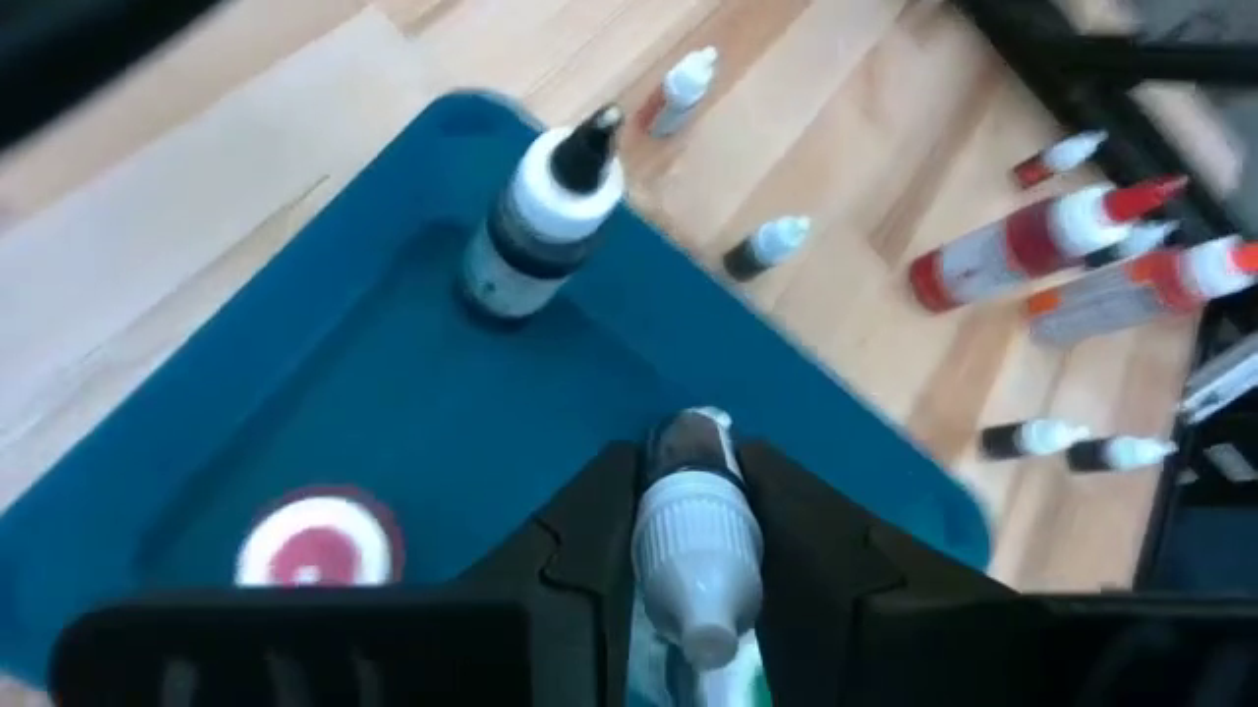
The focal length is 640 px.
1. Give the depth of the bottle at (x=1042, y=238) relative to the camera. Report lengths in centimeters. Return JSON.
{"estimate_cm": 29}
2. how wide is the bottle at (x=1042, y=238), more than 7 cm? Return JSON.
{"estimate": false}
